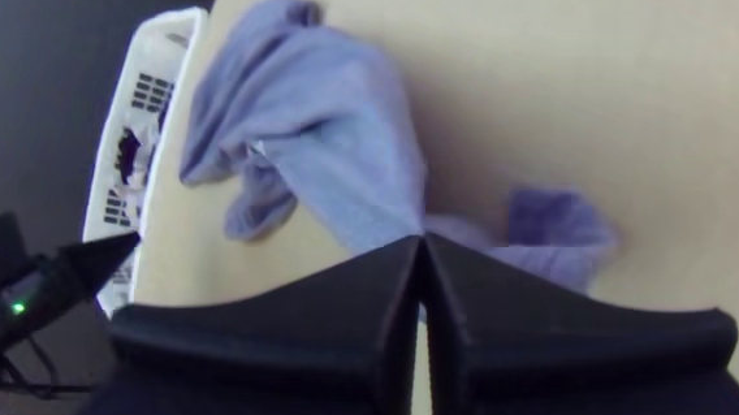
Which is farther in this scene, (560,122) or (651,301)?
(560,122)

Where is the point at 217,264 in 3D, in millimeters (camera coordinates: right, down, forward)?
(-171, 69, 484)

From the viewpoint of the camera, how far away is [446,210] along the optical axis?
0.307 meters

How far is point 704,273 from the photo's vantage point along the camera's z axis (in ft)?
0.638

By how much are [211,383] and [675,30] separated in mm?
292

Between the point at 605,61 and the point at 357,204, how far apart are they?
180 millimetres

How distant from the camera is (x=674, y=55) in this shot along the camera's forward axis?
21.2 cm

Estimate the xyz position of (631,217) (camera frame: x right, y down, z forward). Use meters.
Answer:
(0.149, 0.011, 0.226)

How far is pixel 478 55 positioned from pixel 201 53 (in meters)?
0.451

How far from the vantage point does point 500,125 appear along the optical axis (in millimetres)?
287

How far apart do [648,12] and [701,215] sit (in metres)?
0.134

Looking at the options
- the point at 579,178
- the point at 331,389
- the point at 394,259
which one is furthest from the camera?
the point at 579,178

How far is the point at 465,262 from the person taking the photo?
3.07 inches

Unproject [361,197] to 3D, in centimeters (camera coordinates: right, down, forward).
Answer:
(-0.5, -0.6, 26.4)

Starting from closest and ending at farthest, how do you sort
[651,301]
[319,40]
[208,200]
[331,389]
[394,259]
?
[331,389] → [394,259] → [651,301] → [319,40] → [208,200]

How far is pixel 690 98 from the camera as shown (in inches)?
8.11

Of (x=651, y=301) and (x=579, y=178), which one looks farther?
(x=579, y=178)

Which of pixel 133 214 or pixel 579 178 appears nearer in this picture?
pixel 579 178

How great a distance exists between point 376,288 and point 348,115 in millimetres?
230

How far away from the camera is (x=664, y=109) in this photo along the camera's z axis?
216 mm

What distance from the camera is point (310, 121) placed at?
0.320 metres

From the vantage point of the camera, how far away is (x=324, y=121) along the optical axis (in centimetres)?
31.0

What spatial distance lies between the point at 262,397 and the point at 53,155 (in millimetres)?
1576
